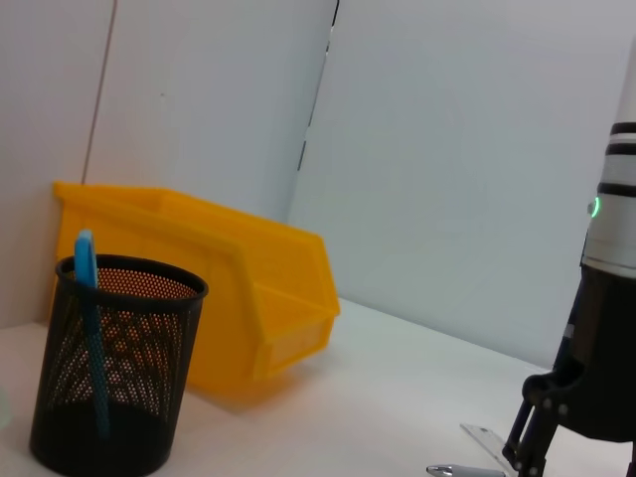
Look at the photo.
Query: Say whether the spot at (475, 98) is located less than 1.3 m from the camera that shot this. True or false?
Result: true
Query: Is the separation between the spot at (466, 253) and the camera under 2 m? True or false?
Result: true
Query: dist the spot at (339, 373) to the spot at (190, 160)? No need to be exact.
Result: about 0.27 m
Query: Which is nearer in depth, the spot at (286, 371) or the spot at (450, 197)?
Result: the spot at (286, 371)
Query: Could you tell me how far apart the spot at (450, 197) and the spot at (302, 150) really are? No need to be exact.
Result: about 0.22 m
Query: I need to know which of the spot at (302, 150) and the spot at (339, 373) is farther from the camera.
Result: the spot at (302, 150)
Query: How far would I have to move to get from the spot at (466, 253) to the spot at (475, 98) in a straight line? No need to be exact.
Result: about 0.20 m
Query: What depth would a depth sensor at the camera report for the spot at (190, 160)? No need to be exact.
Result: about 0.64 m
